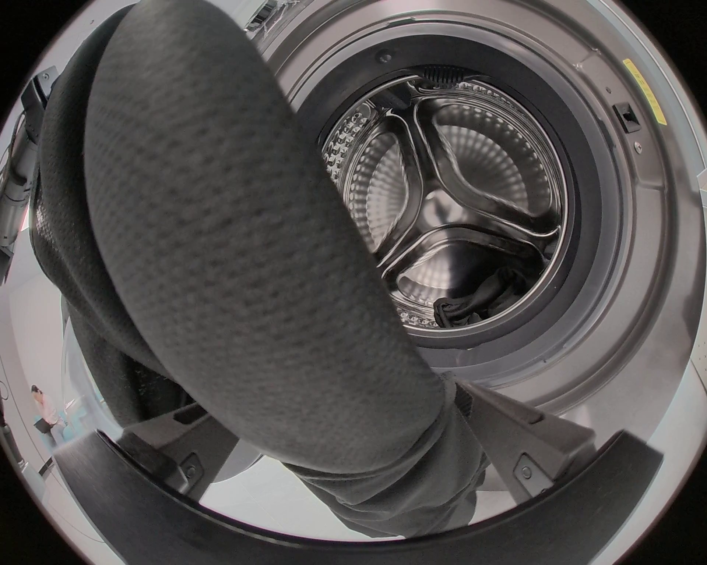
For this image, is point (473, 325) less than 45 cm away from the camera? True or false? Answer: true
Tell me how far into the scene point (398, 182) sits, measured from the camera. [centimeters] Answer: Around 38.6 cm.
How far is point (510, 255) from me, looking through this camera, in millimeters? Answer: That's 326 mm.
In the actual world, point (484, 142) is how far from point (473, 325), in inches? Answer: Estimated: 14.1 in.
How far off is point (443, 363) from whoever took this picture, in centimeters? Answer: It's about 17.9 cm away.
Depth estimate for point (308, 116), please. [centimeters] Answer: Depth: 15.0 cm.
